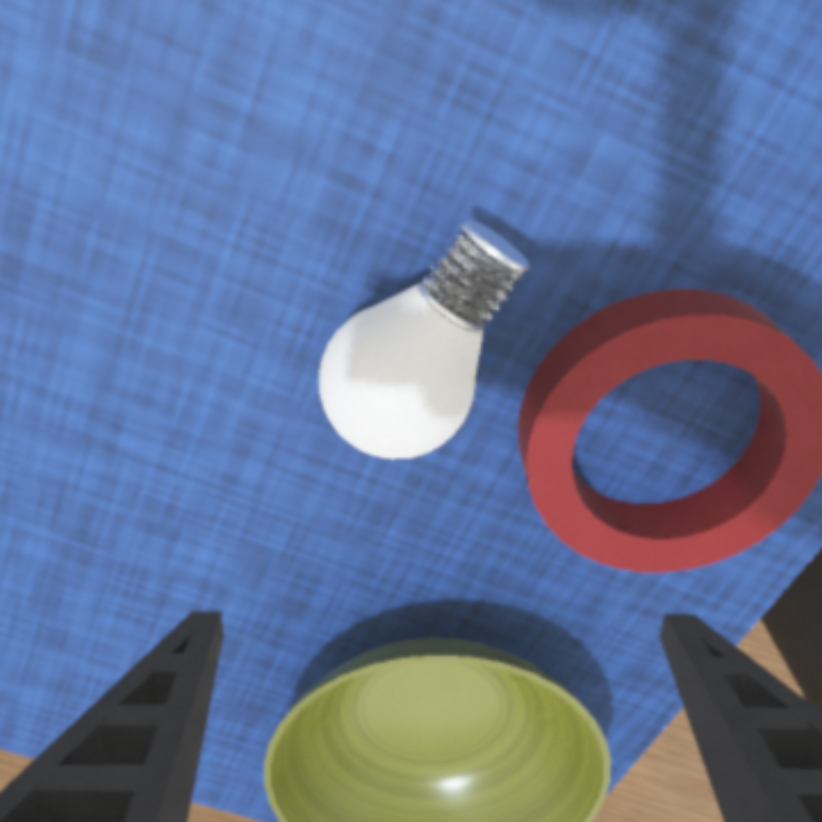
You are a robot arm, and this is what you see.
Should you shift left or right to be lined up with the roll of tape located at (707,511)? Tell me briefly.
Right, no doubt.

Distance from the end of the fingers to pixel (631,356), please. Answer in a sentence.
It measures 7.1 inches.

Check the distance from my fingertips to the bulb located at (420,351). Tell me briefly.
Close to 5.6 inches.

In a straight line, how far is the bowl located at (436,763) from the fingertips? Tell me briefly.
Estimated at 12.5 inches.

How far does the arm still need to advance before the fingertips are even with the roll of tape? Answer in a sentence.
That'd be 6.9 inches.

